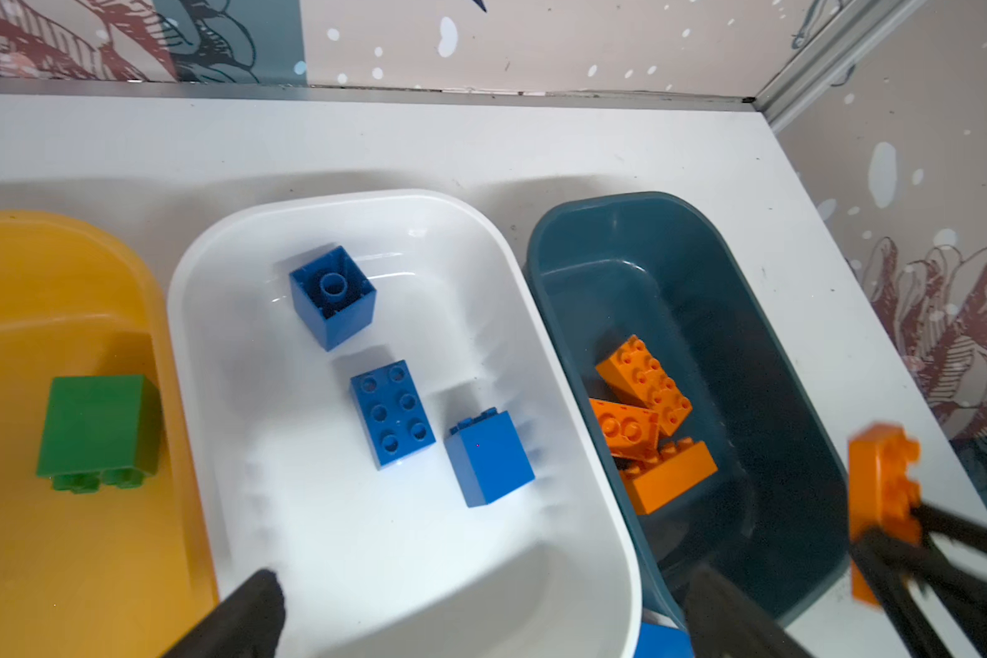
Query: Say someone nudges the green lego at (103,419) straight away from the middle of the picture. Would it slide left or right? Return JSON.
Result: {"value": "left"}
Query: Does a rightward nudge carry the green lego at (103,419) away from the centre or toward the centre of the image? Return JSON.
Result: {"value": "toward the centre"}
Query: If this image were split down the middle into two tiles, which tile would hold the part of the yellow tub at (45,587), right or left? Return JSON.
Result: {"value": "left"}
